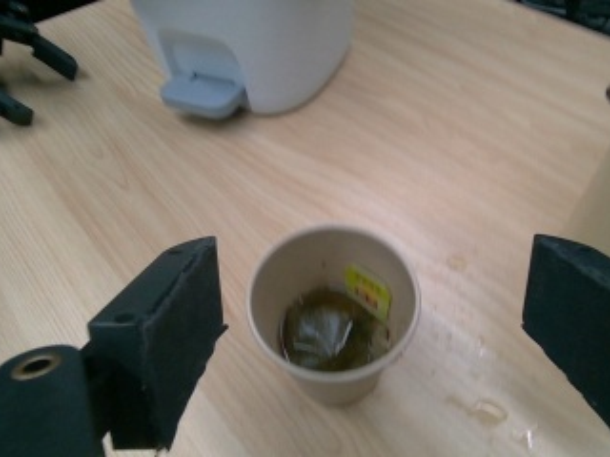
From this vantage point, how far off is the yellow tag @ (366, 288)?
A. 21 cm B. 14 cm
A

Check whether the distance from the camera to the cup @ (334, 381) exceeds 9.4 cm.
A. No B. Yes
B

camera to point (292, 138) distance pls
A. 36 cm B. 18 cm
A

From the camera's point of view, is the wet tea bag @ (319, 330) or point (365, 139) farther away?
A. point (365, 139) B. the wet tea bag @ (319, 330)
A

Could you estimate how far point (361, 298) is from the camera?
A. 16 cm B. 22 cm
B

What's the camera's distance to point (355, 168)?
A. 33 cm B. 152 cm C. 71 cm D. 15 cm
A

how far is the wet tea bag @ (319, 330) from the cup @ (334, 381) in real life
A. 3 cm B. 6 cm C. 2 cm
B

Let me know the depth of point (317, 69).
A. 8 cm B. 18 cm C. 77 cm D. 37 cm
D

